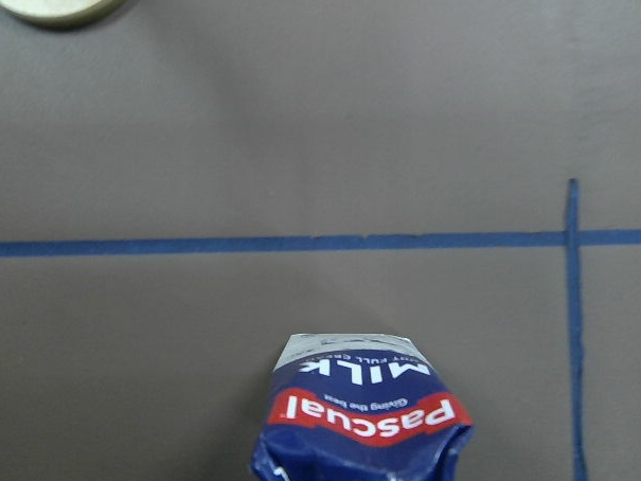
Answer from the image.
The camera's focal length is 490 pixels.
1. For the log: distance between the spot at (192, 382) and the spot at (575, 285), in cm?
26.4cm or so.
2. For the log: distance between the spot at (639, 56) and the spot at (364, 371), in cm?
29.5cm or so.
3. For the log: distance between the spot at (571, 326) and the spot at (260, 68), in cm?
27.4cm or so.
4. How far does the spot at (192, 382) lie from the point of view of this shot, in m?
Looks like 0.329m.
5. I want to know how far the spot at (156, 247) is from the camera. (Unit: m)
The camera is 0.334m from the spot at (156, 247).
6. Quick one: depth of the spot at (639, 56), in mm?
Depth: 335mm.
